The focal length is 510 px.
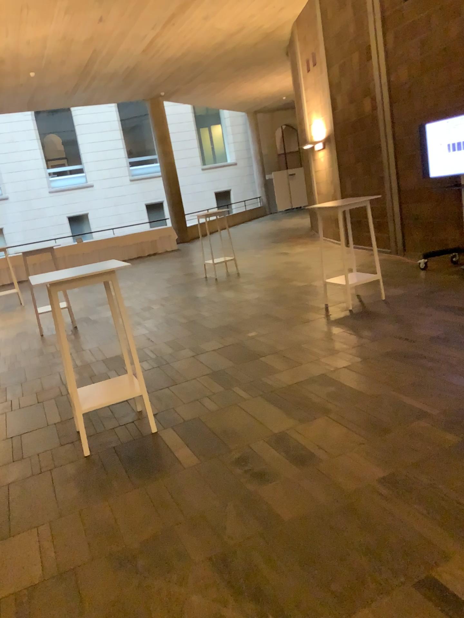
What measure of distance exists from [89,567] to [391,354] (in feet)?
9.15

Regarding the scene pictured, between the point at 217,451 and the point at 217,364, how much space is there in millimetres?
1548

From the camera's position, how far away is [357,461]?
2.73 m

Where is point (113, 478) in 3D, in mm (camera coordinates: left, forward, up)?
(686, 2996, -1029)

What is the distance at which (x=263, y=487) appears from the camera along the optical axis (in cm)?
264

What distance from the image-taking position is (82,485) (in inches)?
117

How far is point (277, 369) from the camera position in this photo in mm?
4262

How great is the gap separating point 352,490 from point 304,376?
156 cm

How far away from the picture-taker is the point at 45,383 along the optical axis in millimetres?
4754

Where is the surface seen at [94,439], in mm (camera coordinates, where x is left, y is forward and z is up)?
(947, 3553, -952)

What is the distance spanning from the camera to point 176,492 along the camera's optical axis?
8.98ft

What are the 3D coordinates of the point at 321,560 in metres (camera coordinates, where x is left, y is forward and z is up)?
(-0.37, 2.08, -1.05)

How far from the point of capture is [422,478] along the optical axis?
2.49 m

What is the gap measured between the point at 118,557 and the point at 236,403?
160 cm

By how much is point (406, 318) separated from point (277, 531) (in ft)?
10.3

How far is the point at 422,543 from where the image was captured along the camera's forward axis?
2.08 metres

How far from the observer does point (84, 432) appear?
365 cm

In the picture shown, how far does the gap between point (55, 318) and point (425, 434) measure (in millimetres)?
2323
